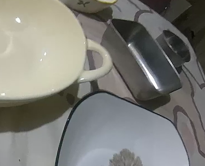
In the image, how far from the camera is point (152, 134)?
0.820ft

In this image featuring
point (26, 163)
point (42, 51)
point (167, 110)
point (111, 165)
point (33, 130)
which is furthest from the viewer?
point (167, 110)

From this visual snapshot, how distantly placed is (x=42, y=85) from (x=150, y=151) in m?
0.154

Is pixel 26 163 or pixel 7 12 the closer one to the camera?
pixel 26 163

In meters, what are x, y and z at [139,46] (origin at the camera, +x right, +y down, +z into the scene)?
(0.068, -0.068, 0.377)

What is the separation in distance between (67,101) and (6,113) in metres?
0.070

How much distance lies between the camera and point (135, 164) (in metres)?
0.237

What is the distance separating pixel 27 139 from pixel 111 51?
18.7cm

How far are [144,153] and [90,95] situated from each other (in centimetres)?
11.6

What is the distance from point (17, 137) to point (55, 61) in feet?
0.295

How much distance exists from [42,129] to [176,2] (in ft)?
8.001

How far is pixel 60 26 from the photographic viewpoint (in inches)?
9.01

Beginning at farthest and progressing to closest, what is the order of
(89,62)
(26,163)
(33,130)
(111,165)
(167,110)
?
(167,110), (89,62), (111,165), (33,130), (26,163)

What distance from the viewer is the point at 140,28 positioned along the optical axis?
367 millimetres

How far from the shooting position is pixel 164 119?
0.251 meters

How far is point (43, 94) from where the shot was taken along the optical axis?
0.148 meters

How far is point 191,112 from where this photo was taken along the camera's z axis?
0.414 m

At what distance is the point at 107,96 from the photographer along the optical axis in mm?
199

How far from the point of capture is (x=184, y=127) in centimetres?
36.5

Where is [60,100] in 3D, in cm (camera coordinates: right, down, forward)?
(-4.5, 1.9, 22.2)

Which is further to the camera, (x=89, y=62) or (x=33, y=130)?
(x=89, y=62)

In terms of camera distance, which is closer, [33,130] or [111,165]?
[33,130]

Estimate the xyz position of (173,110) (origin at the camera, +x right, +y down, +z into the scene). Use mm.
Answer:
(130, 44, 365)
